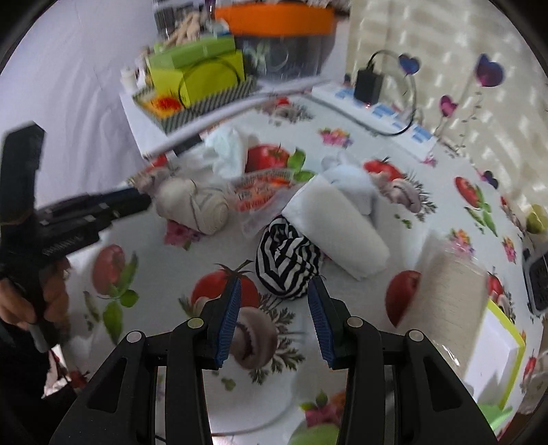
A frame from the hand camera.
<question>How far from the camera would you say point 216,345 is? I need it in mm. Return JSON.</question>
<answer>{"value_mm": 69}</answer>
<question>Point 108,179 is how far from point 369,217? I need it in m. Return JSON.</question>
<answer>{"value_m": 1.174}</answer>
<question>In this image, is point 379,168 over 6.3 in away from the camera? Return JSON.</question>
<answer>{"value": true}</answer>
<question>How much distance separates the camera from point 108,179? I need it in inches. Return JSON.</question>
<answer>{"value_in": 32.7}</answer>
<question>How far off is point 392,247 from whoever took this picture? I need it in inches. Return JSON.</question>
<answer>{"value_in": 7.9}</answer>
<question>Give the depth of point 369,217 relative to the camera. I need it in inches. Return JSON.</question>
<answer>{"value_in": 7.4}</answer>
